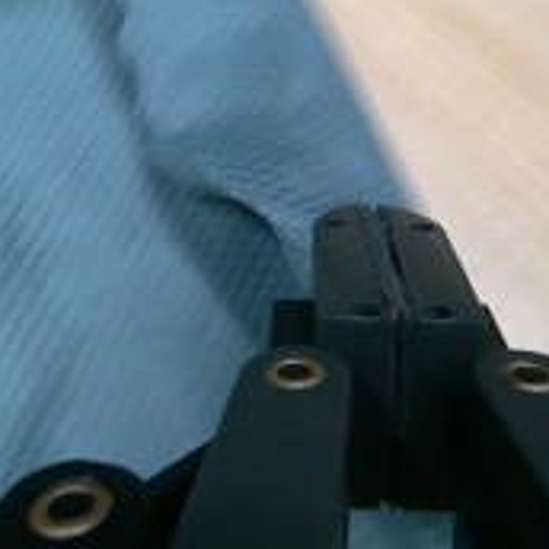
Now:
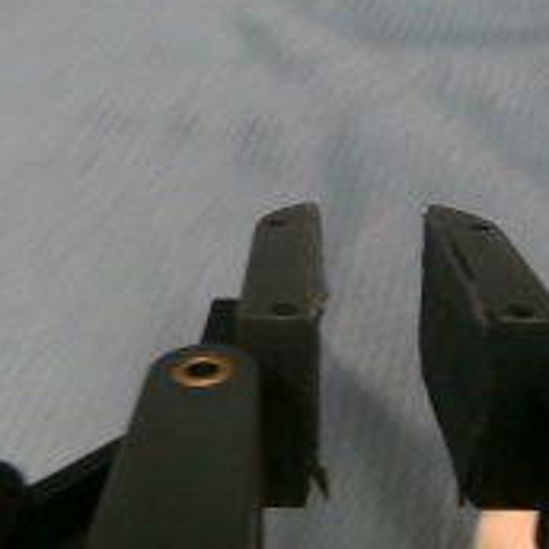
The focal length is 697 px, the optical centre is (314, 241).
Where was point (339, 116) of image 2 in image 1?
[82, 343]
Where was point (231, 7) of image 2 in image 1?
out of view
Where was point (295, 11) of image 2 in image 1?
[60, 158]
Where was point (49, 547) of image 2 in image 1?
on the gripper
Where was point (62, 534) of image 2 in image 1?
on the gripper
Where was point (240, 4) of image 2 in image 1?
out of view
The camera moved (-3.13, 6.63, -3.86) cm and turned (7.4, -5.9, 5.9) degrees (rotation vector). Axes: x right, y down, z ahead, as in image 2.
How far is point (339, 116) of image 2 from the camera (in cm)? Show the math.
In image 1: (82, 343)
Lens distortion: small
Corrected for the turn = (82, 343) rotated by (-7.4, 5.9, -5.9) degrees = (170, 453)
Disparity in y = 453 − 116 = 337 px
Pixels from centre = 453 − 241 = 212 px
Depth = (focal length × move down − pixels from centre × move ahead) / disparity = (697 × 6.63 − 212 × (-3.86)) / 337 = (4621.11 − (-818.32)) / 337 = 5439.43 / 337 = 16.1 cm
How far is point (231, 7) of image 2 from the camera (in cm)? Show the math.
In image 1: out of view, so can't triangulate
Estimated depth ≈ 18.2 cm
